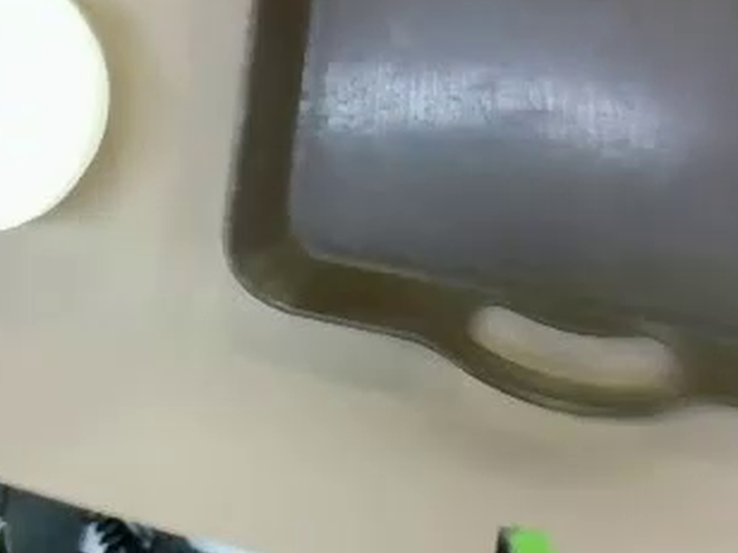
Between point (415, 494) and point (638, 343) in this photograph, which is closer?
point (638, 343)

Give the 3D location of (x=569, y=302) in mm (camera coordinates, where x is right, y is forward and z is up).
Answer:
(82, 347, -10)

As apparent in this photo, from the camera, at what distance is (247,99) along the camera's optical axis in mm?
330

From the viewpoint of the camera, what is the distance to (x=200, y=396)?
38.2cm

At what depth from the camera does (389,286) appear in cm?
35.3

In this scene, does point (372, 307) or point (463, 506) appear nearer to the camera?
point (372, 307)

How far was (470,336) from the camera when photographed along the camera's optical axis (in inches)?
13.40

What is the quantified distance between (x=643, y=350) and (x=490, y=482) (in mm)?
87

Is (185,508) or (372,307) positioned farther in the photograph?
(185,508)

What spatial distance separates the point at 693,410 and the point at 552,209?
104 mm

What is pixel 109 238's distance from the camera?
37.7 cm

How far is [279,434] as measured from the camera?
0.38 metres

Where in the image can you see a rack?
(593, 29)

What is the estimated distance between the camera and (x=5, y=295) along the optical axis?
389mm

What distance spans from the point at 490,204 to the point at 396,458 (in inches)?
4.58

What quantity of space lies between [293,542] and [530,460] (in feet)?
0.38

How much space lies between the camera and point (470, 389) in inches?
14.24

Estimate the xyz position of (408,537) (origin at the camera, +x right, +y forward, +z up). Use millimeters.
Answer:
(20, 378, -116)
